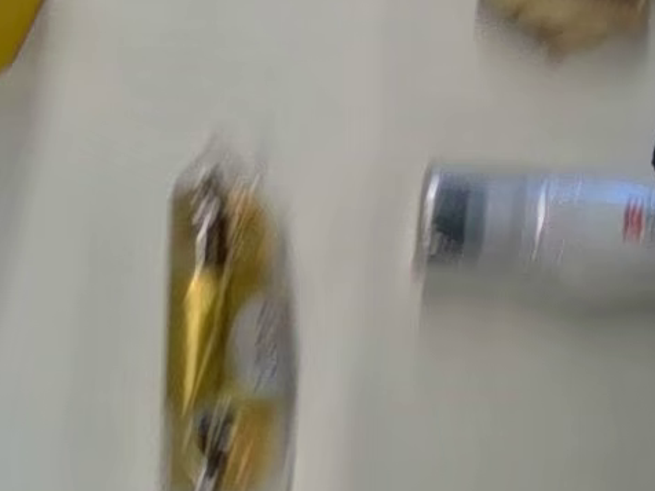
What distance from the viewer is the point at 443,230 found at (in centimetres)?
29.2

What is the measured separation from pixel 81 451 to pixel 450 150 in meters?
0.171

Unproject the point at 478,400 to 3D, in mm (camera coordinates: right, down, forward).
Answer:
(49, 50, 300)

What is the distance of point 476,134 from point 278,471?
13.6cm

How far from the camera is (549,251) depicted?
28.3 cm

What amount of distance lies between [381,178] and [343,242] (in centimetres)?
2.7

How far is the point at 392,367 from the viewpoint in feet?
1.007

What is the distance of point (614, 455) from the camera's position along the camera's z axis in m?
0.289

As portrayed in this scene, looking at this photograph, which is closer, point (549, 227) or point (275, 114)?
point (549, 227)

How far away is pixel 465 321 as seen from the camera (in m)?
0.306

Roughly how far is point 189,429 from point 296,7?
16.5 cm

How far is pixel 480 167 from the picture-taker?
317mm

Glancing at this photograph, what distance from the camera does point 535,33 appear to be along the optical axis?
1.042 feet

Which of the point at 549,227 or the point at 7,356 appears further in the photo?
the point at 7,356

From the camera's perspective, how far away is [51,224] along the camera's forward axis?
1.118 feet

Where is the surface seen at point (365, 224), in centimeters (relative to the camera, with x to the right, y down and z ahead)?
(1.3, -0.8, 31.9)

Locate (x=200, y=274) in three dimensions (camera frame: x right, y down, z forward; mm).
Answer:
(-43, 9, 295)

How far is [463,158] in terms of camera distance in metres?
0.318

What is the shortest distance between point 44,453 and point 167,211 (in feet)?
0.322

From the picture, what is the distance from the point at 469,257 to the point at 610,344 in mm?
54
